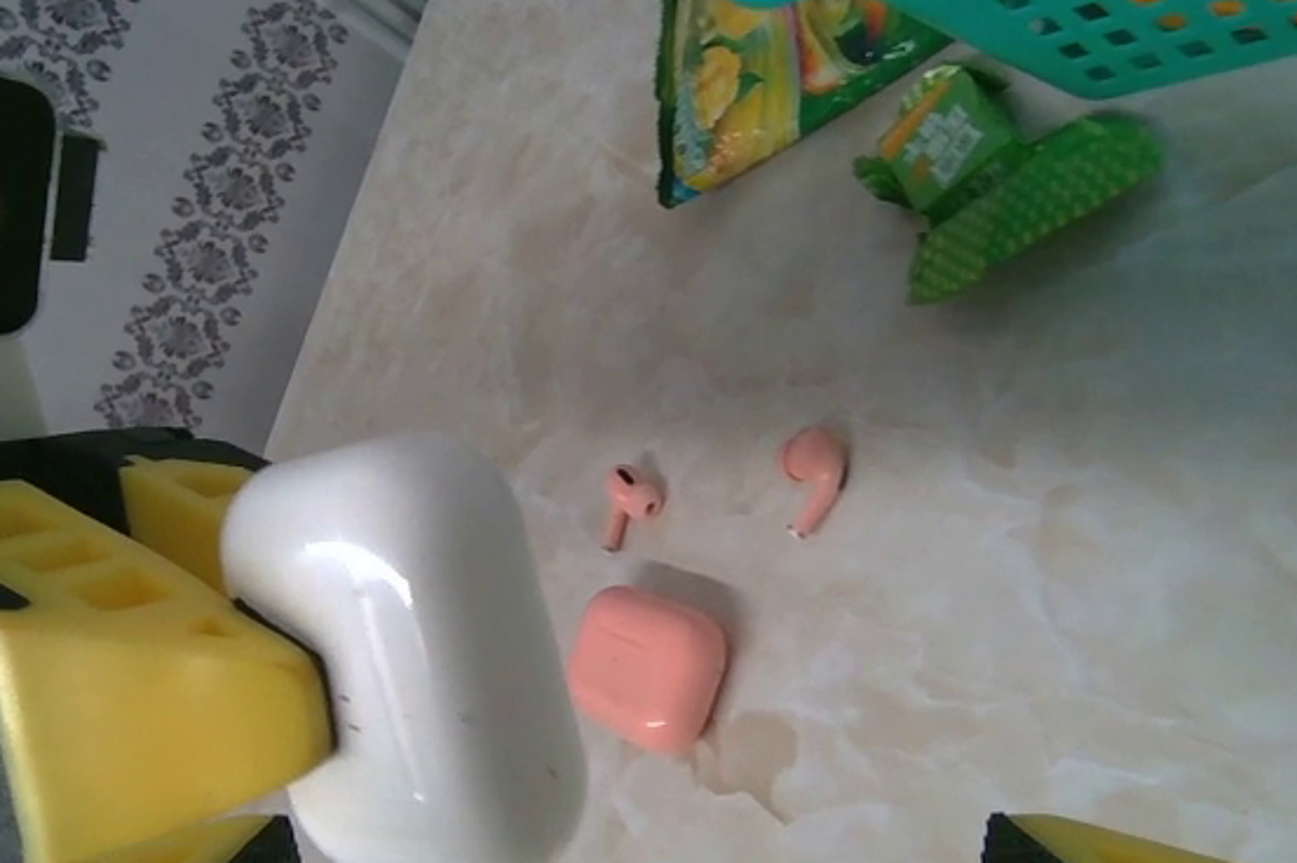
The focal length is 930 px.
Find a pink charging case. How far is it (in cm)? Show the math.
Location: (646, 667)
Edges: (623, 735), (667, 602)
Size in the image = sqrt((667 - 623)^2 + (735 - 602)^2) = 140 px
Real size: about 4.3 cm
Distance from the camera = focal length * real size / size in the image = 930 * 4.3 / 140 = 28.6 cm
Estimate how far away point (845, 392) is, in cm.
27.8
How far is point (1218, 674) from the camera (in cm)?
18.4
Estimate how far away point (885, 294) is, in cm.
27.8
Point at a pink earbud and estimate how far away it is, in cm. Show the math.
Location: (812, 458)
Edges: (808, 427), (823, 518)
Size in the image = sqrt((823 - 808)^2 + (518 - 427)^2) = 92 px
Real size: about 2.6 cm
Distance from the camera = focal length * real size / size in the image = 930 * 2.6 / 92 = 26.3 cm
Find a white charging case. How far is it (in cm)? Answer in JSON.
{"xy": [381, 552], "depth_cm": 10.4}
